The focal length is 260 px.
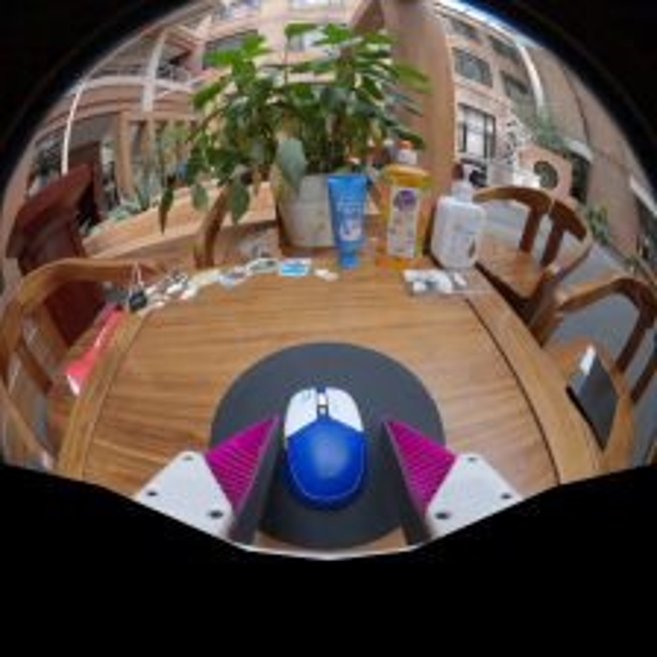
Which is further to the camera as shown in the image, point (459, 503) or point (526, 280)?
point (526, 280)

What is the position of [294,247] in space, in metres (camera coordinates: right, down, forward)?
(-0.123, -0.287, 0.888)

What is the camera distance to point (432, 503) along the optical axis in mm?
71

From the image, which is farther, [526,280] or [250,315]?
[526,280]

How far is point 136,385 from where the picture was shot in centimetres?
24.6

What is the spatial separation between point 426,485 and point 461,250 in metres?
0.424

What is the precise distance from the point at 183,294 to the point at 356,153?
0.701 meters

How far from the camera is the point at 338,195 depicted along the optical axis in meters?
0.352

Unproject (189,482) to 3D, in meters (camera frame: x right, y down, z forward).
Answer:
(-0.056, 0.062, 0.076)

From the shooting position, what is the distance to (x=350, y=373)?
26.1 cm

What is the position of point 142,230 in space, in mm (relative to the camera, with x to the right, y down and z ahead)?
(-1586, -828, 1619)

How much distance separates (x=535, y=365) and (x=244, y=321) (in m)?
0.396

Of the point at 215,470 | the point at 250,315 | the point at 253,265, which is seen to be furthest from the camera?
the point at 253,265

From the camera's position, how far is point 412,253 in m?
0.404

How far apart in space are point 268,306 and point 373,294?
0.153m

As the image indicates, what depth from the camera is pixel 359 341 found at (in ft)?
0.985

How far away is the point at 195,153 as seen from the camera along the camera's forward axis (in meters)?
0.669

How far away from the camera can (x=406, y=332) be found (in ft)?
1.015

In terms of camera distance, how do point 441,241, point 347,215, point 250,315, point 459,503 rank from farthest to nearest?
point 441,241, point 347,215, point 250,315, point 459,503

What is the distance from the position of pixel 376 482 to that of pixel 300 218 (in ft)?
2.568

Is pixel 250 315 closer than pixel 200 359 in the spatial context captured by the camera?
No

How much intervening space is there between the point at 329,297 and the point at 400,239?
15.4cm

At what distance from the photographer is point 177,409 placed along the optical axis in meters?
0.227
